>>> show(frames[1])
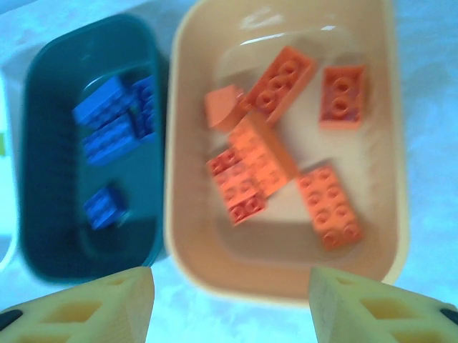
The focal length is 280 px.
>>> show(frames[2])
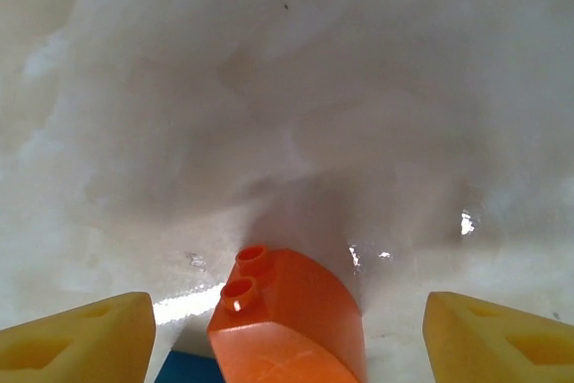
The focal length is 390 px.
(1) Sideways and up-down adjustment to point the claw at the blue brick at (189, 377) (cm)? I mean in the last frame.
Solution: 3.1 centimetres to the left, 4.0 centimetres down
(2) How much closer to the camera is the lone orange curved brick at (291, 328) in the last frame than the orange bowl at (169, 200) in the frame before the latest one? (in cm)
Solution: 13.1 centimetres
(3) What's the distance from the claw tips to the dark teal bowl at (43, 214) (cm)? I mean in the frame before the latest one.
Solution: Roughly 27.4 centimetres
